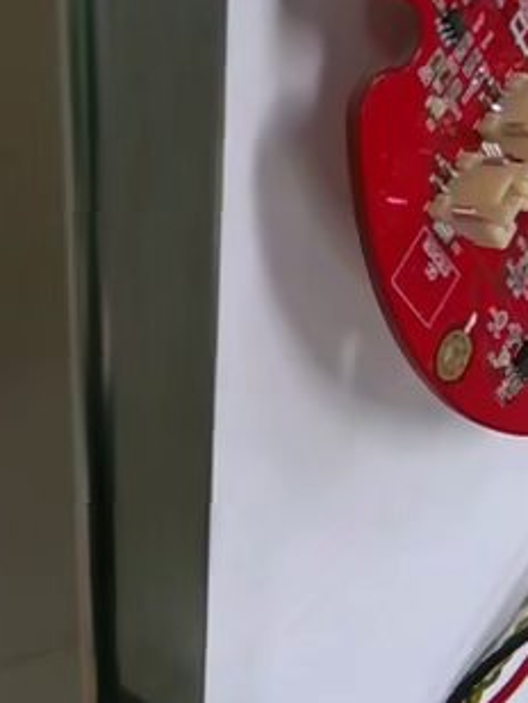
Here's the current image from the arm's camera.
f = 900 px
Find the distance between the point at (360,381) and the camera. Measure in cm.
=> 13.9
How far is the point at (5,55) to the point at (37,169) in cm?
=> 1.3
Measure the point at (208,194) to the point at (128,403), straight line. Measure in cm.
=> 1.8
Estimate how far the point at (413,667) lies from the point at (360,381) in the physical scene. Measure in cm.
=> 7.1
Looking at this photo, is the point at (176,476) farther from the camera than the point at (413,667)? Answer yes or no.
=> No.
Range to the point at (5,55) in cm?
=> 9.0
